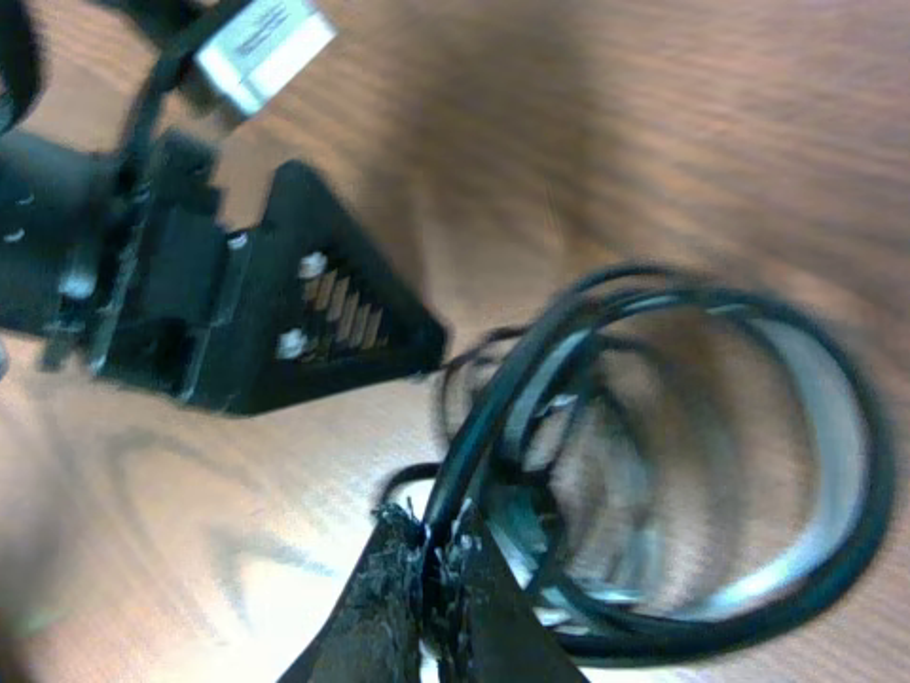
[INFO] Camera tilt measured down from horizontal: 66 deg
